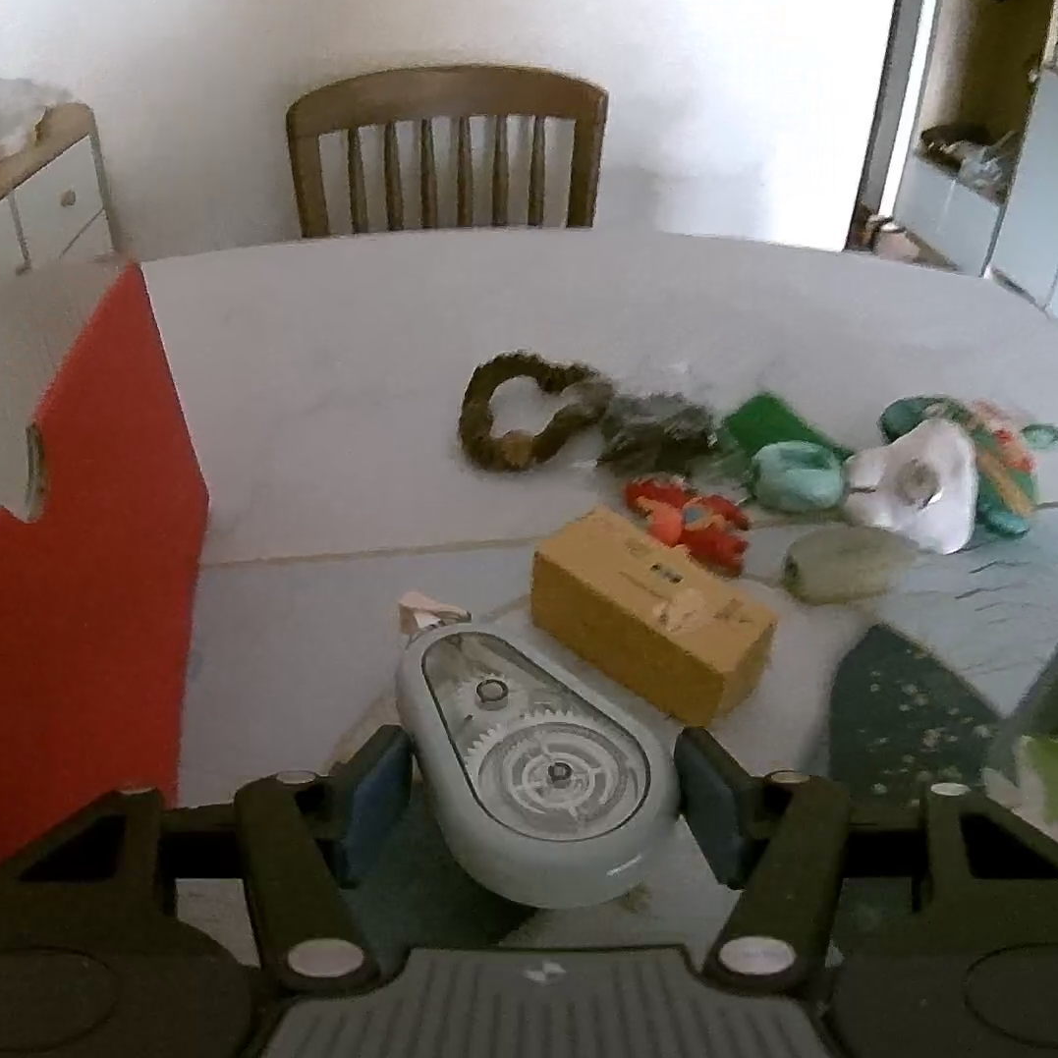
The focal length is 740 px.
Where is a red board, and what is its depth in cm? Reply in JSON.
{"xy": [61, 680], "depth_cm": 13.2}
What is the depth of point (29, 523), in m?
0.126
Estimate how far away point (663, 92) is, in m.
0.967
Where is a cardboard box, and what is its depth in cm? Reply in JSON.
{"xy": [650, 617], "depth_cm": 20.4}
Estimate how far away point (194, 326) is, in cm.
37.0
